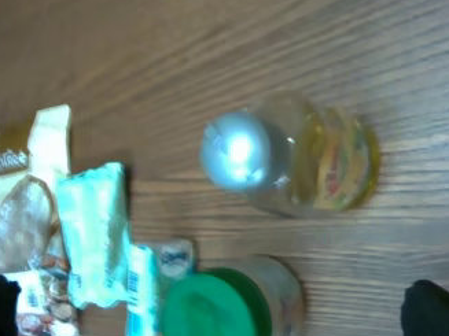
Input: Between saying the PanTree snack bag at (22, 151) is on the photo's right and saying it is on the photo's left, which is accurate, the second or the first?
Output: the second
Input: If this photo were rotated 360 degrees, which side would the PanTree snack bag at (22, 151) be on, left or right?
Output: left
